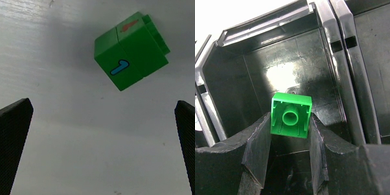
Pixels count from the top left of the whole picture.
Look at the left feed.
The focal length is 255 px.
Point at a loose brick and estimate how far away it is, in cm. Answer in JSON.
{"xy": [131, 51], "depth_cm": 15.9}
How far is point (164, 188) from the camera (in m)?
0.27
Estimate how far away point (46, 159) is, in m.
0.25
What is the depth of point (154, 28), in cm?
16.7
